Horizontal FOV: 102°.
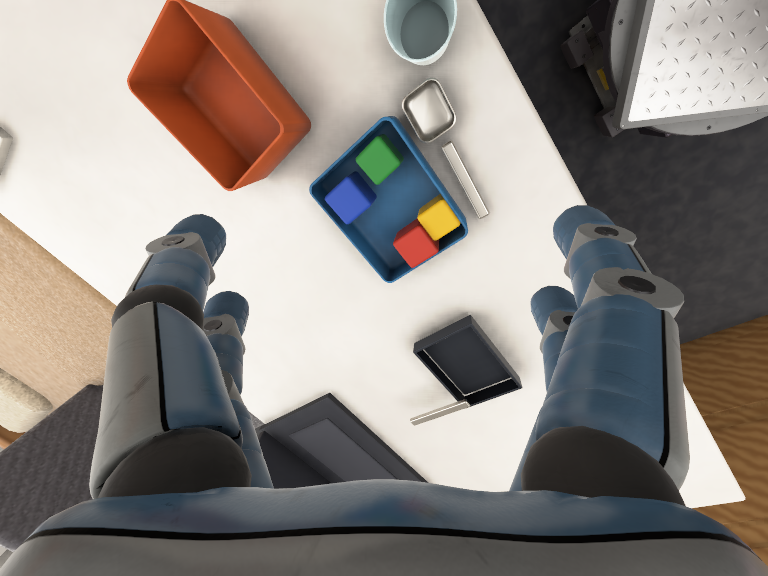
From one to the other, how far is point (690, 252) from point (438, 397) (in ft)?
3.706

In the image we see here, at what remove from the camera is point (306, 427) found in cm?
62.0

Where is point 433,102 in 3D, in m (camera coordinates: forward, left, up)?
(0.317, -0.051, 0.191)

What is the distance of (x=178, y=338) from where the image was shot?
0.062 m

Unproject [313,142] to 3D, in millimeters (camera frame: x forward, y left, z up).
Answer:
(361, 82, 170)

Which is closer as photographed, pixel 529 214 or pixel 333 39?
pixel 333 39

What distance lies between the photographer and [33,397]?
108.7 cm

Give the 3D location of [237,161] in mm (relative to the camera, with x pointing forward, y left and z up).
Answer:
(366, 174, 150)

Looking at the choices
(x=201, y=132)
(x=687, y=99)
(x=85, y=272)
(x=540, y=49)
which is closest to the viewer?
(x=201, y=132)

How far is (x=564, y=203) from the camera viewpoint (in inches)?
13.67

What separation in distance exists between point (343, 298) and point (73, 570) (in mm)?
440

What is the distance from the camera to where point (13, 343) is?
0.967m

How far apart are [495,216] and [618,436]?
356mm

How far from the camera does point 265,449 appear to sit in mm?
637

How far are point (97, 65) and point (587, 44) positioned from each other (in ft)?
3.371

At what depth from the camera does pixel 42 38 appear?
1.164 ft

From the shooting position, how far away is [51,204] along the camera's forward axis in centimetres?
47.1

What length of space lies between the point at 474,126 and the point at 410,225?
0.122 metres

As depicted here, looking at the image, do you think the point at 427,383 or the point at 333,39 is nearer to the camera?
the point at 333,39

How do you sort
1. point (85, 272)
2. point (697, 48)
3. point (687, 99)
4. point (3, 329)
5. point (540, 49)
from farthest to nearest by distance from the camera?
point (3, 329)
point (540, 49)
point (687, 99)
point (697, 48)
point (85, 272)

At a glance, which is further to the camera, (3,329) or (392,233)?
(3,329)

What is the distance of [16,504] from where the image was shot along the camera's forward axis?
2.585ft

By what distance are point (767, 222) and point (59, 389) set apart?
238.9 cm
